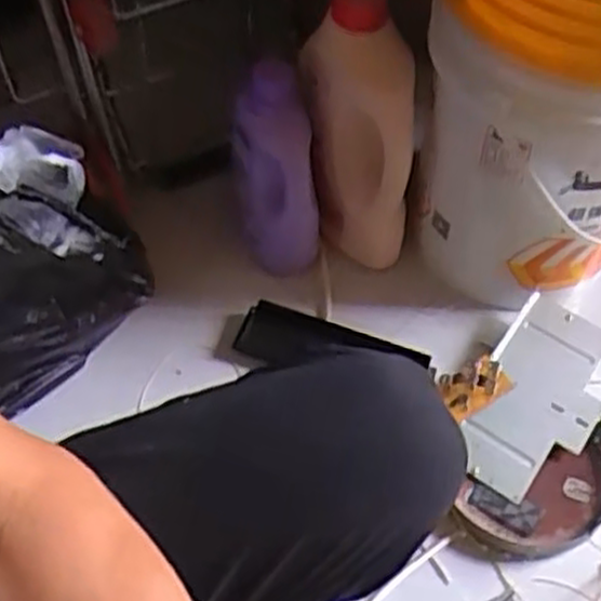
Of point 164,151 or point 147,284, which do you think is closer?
point 147,284

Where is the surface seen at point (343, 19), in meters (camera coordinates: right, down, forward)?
(0.045, -0.296, 0.879)

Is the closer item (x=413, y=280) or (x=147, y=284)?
(x=147, y=284)

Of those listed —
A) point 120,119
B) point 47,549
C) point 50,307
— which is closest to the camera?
point 47,549

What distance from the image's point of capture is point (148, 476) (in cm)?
46.9

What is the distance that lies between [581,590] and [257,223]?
0.540 m

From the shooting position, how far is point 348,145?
0.973 metres

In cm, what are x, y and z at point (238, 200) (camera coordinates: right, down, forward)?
(-8.0, -13.1, 110.8)

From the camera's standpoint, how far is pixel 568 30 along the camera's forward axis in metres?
0.684

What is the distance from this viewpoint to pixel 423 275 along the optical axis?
1093mm

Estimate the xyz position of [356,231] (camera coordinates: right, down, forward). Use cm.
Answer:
(7.0, -8.7, 106.5)

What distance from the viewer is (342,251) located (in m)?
1.117

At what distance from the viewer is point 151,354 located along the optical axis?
3.181 feet

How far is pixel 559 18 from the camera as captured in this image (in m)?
0.681

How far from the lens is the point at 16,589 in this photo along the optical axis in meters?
0.345

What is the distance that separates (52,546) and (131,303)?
2.016 ft

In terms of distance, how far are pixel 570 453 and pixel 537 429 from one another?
0.142 ft

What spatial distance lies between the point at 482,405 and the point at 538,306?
16.2cm

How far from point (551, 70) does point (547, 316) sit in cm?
35.6

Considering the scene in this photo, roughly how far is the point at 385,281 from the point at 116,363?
372 mm

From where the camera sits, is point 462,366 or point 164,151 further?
point 164,151

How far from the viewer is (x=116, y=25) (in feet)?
2.963

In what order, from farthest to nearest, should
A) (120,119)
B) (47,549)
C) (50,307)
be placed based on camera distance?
(120,119), (50,307), (47,549)
